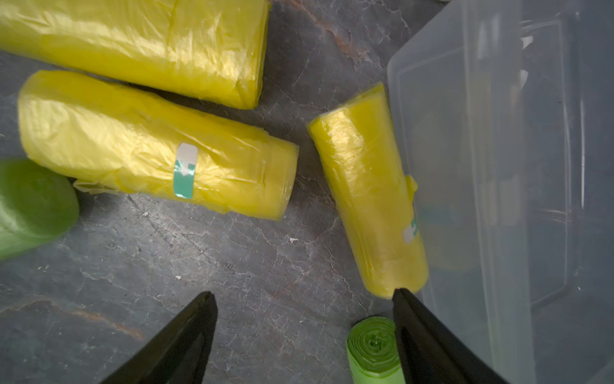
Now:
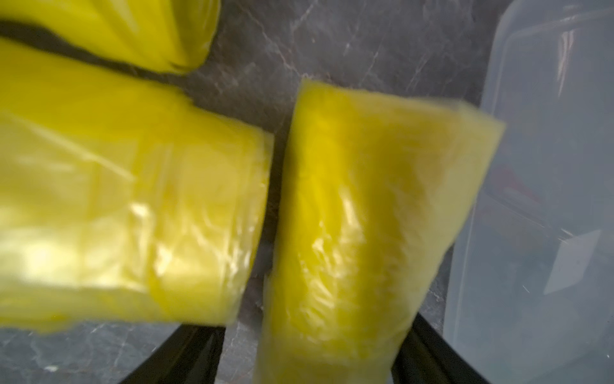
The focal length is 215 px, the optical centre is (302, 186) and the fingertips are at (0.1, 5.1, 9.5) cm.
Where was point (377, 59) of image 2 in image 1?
[335, 92]
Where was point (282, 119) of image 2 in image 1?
[292, 127]
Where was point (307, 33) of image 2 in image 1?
[299, 87]
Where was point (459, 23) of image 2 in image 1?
[374, 69]
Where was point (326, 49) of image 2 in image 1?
[310, 92]
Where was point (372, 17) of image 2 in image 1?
[329, 74]
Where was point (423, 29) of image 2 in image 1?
[356, 75]
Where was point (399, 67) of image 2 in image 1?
[348, 95]
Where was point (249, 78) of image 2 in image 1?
[275, 110]
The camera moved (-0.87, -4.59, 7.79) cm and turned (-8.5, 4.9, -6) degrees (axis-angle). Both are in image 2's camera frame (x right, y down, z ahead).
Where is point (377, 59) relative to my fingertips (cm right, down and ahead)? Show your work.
Same point in image 1: (335, 92)
Lens distortion: small
Corrected for the turn = (335, 92) rotated by (8.5, -4.9, 6) degrees = (330, 56)
Parallax in x = 330 − 377 = -47 px
Pixels from centre = 330 − 302 = 28 px
Depth = (focal length × move right − pixels from centre × move ahead) ÷ parallax = (215 × (-0.87) − 28 × 7.79) ÷ (-47) = (-187.05 − 218.12) ÷ (-47) = -405.17 ÷ (-47) = 8.6 cm
Right of the camera ≈ 3.0 cm
Down from the camera ≈ -4.7 cm
Offset = (right, down, depth) − fingertips = (3.0, -4.7, 8.6) − (0.1, 5.1, 9.5) = (2.9, -9.8, -0.9) cm
Would the fingertips close on that exact spot? no
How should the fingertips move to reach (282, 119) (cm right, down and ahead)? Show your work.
Same point in image 1: (292, 127)
Lens distortion: small, but non-square pixels can throw off triangulation
Depth by eye ≈ 8.4 cm
Right of the camera ≈ -0.8 cm
Down from the camera ≈ -2.4 cm
Offset = (right, down, depth) − fingertips = (-0.8, -2.4, 8.4) − (0.1, 5.1, 9.5) = (-0.9, -7.5, -1.1) cm
Would the fingertips close on that exact spot? no
